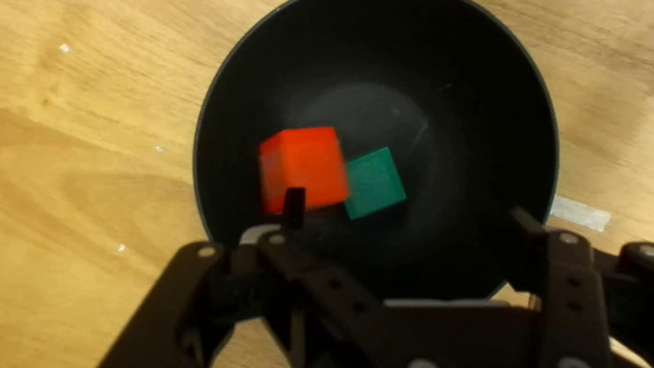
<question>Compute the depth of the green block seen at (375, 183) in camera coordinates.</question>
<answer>Its depth is about 0.242 m.</answer>
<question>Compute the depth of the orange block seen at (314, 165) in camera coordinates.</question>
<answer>Its depth is about 0.206 m.</answer>
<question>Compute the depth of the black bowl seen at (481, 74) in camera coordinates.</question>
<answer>Its depth is about 0.223 m.</answer>
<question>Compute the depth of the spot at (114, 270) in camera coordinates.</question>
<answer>Its depth is about 0.275 m.</answer>
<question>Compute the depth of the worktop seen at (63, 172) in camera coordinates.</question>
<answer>Its depth is about 0.267 m.</answer>
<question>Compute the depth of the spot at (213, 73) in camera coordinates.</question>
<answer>Its depth is about 0.258 m.</answer>
